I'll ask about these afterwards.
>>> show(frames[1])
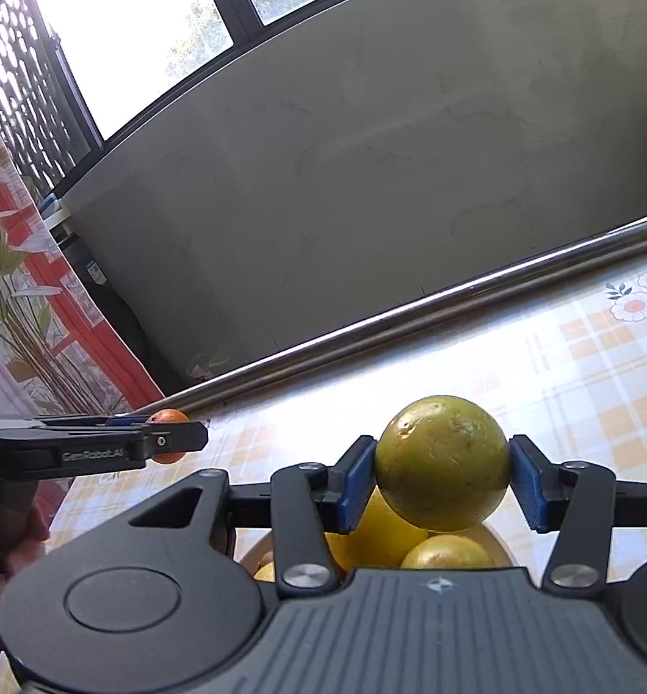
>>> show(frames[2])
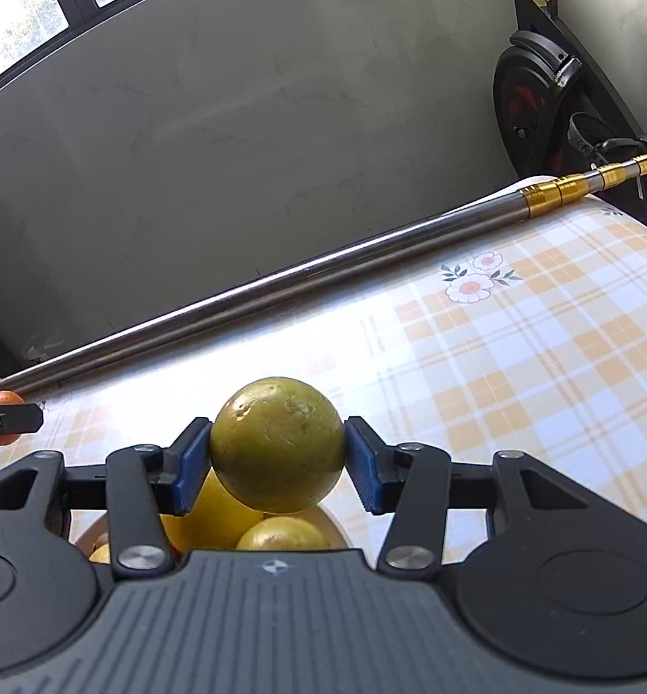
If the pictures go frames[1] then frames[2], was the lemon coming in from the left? no
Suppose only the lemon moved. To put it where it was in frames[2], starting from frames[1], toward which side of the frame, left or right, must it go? left
